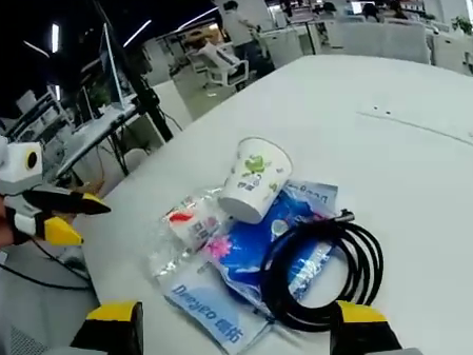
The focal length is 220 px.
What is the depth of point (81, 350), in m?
0.05
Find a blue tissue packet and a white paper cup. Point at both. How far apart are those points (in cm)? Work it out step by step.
Blue tissue packet: pixel (237, 251), depth ≈ 23.6 cm
White paper cup: pixel (260, 170), depth ≈ 23.0 cm
Gap in the image plane ≈ 8.9 cm
Depth gap = 23.6 - 23.0 = 0.6 cm
Straight-line distance = √(gap in the image plane² + depth gap²) = √(8.9² + 0.6²) = 8.9 cm
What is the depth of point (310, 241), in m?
0.22
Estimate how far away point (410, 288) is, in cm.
15.1
